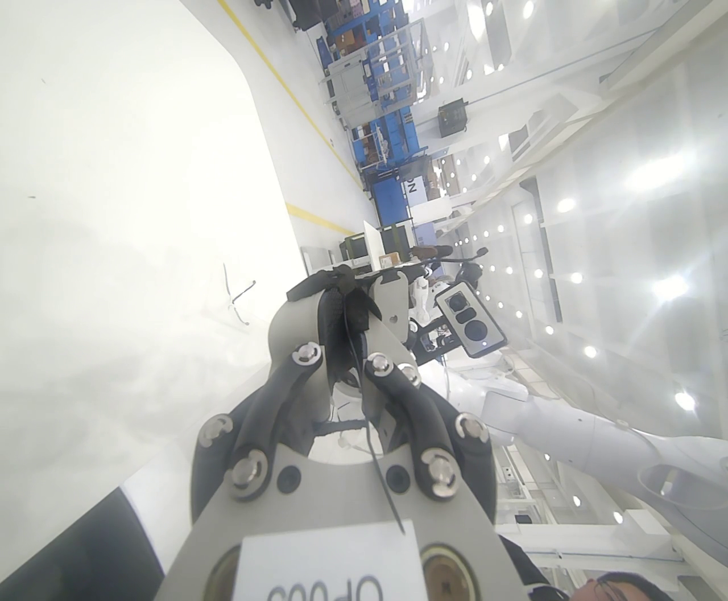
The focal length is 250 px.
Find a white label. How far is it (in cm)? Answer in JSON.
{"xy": [370, 562], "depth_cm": 4.7}
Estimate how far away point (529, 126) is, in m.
4.762
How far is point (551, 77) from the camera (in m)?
4.059
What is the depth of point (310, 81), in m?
3.621
